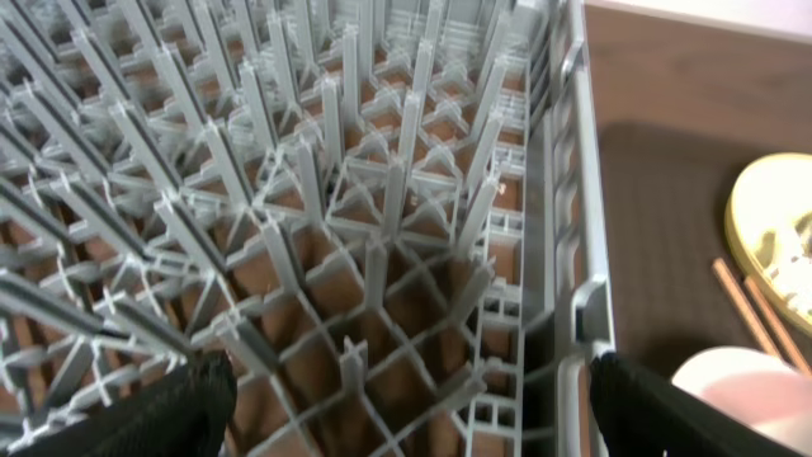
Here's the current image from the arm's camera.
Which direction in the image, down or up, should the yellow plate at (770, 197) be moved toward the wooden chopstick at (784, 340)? down
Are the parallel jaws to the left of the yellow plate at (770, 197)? Yes
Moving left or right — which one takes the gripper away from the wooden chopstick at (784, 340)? left
